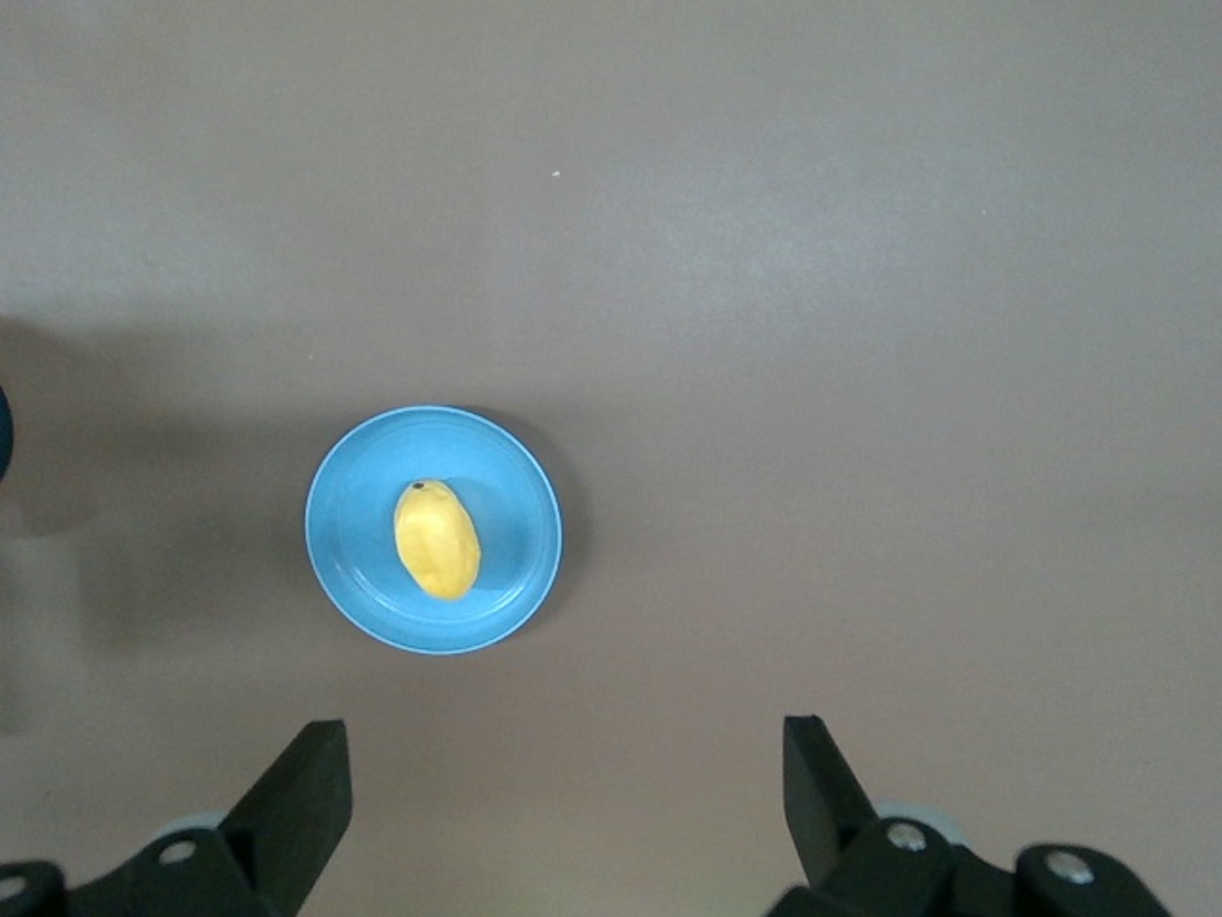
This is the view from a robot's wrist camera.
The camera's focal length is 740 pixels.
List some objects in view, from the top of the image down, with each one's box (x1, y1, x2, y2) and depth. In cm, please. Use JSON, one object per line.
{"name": "blue plate", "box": [306, 405, 561, 653], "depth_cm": 57.0}
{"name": "yellow mango", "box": [393, 480, 481, 600], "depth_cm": 51.6}

